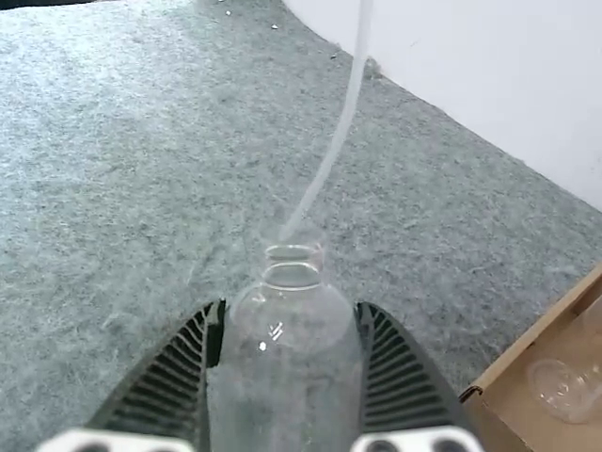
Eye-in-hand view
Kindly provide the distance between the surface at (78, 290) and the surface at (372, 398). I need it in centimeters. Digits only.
22.0
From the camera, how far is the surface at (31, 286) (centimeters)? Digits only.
24.9
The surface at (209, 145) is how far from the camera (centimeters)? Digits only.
36.0
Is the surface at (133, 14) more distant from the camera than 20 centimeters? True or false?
True.
